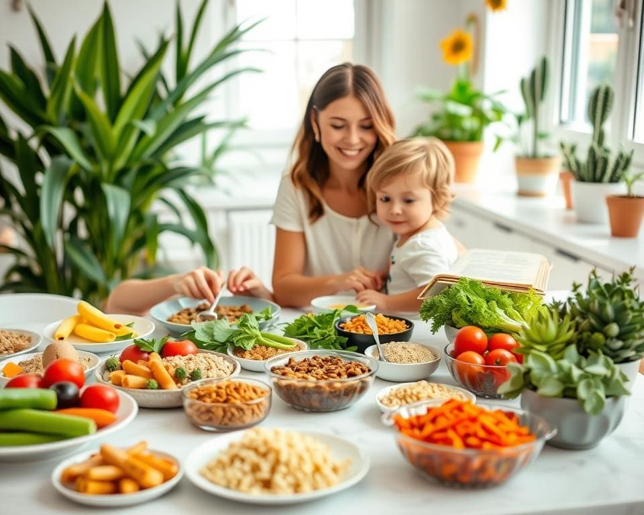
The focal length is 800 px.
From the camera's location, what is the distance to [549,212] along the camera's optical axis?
3.20 m

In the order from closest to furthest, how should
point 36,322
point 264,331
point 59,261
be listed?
point 264,331 → point 36,322 → point 59,261

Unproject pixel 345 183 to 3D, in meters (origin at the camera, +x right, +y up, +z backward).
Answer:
(0.07, 0.22, -2.41)

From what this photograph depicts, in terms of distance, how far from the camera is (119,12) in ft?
12.5

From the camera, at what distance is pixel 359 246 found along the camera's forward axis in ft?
7.77

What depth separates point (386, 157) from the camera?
2055 millimetres

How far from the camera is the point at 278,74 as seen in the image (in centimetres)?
435

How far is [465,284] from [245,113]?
2.98 metres

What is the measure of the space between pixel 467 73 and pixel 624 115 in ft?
3.35

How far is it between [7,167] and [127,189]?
109cm

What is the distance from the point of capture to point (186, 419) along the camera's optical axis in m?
1.33

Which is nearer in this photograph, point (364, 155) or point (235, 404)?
point (235, 404)

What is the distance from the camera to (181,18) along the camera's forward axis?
329 cm

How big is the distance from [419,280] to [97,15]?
8.42 ft

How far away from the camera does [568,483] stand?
1.11 m

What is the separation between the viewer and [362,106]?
222 centimetres

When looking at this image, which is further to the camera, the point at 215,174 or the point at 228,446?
the point at 215,174

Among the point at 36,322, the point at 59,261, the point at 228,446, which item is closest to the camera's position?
the point at 228,446

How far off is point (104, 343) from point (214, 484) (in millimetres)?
652

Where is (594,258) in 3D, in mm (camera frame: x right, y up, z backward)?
(870, -3, -2545)

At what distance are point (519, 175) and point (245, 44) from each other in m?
1.64

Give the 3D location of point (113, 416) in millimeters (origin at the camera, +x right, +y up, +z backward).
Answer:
(-314, -239, -1198)
